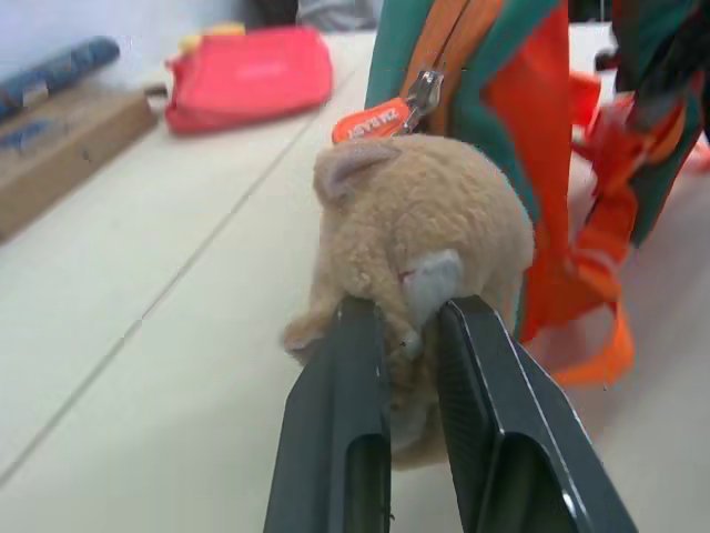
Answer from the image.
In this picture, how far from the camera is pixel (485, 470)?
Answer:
6.1 centimetres.
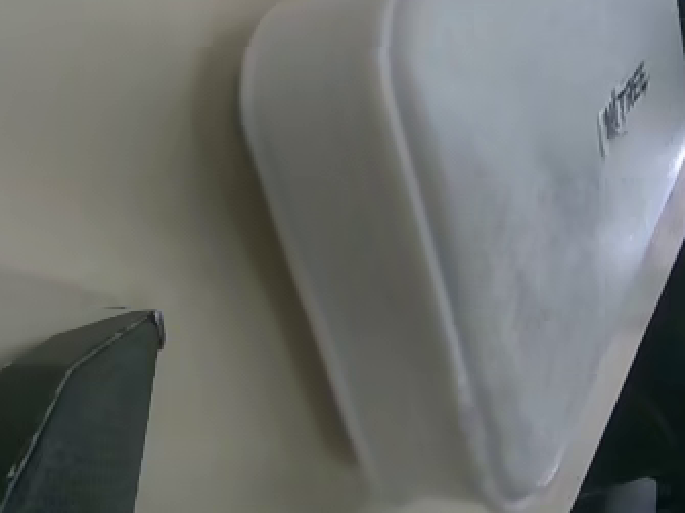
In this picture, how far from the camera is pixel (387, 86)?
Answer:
9.3 centimetres.
